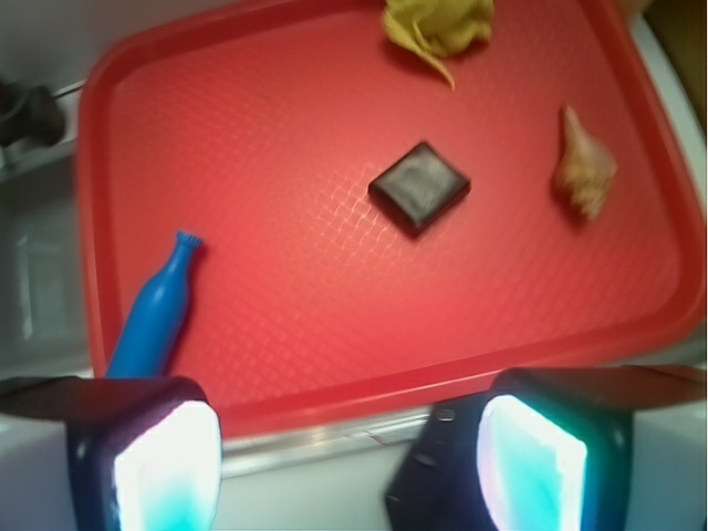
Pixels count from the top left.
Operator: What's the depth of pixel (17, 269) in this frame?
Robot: Estimated at 29.3 centimetres.
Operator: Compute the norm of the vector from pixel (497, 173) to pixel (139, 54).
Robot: Estimated: 30.8 centimetres.
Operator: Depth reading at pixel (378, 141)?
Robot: Roughly 26.9 centimetres.
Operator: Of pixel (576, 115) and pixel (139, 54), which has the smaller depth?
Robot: Pixel (576, 115) is nearer.
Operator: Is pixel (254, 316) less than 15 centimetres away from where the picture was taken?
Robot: no
